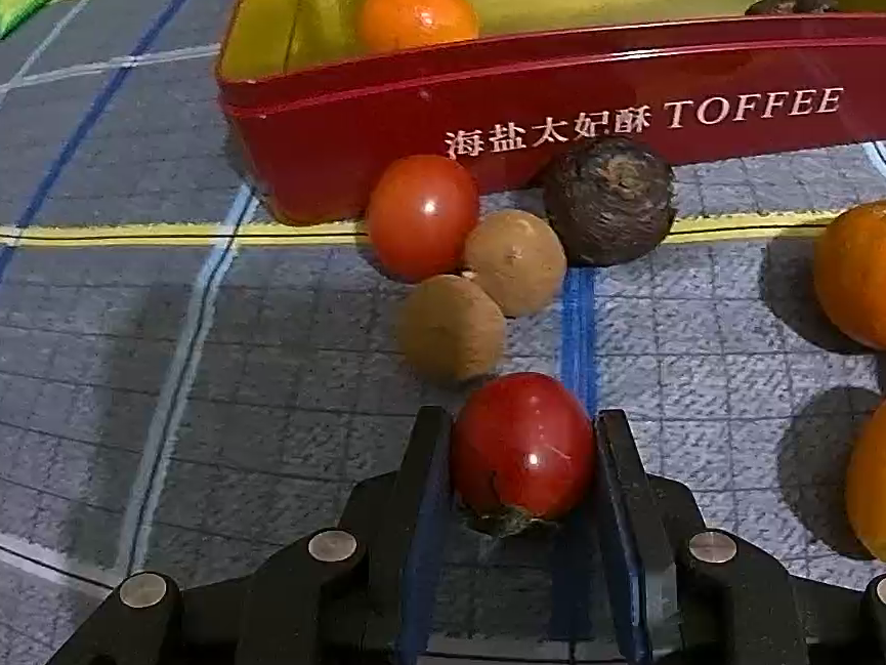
How far should the jaws open to grab the dark fruit located at (608, 195) in inches? 1.3 inches
How far should the jaws open to grab the red tomato located at (426, 204) in inches? 1.0 inches
the depth at the dark fruit located at (608, 195) in inches? 6.0 inches
How far away from the viewer does the red tomato located at (426, 204) sit in inches? 5.8 inches
